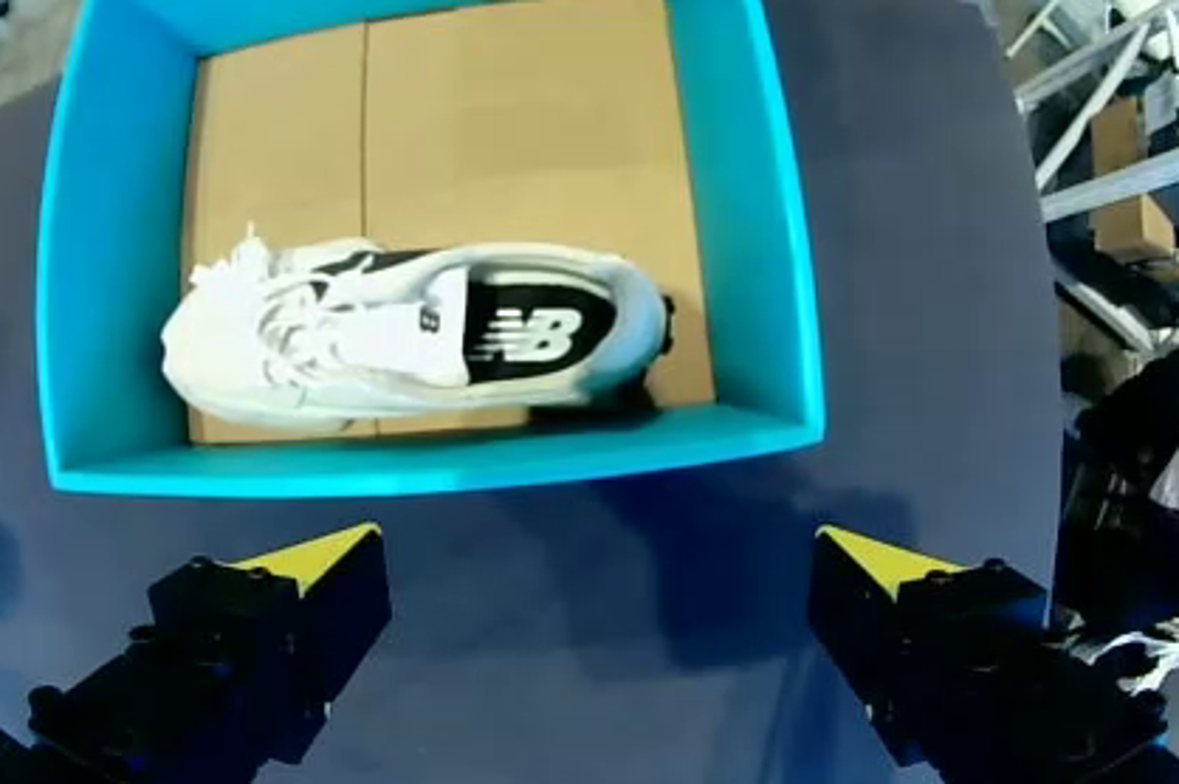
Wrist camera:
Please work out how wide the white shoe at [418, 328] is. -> 7.6 cm.
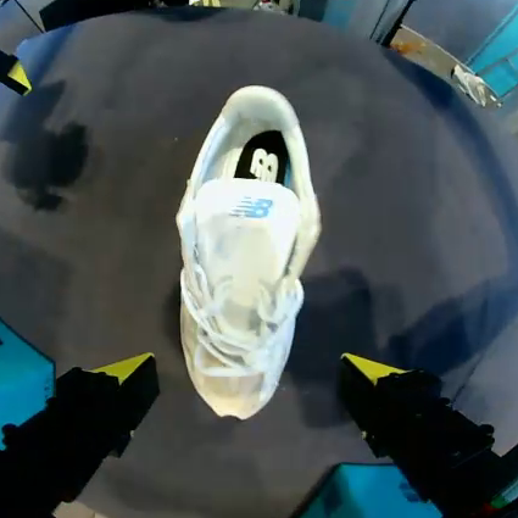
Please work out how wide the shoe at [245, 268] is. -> 8.8 cm.
